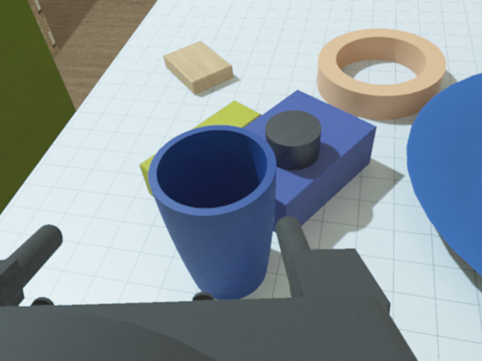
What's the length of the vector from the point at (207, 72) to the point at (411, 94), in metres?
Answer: 0.180
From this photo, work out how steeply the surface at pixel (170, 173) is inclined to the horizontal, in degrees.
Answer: 88
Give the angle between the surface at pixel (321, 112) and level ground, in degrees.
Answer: 0
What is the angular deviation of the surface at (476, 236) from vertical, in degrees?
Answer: 67
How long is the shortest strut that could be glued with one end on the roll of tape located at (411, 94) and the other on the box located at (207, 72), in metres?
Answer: 0.079
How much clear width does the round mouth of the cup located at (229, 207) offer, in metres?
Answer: 0.055
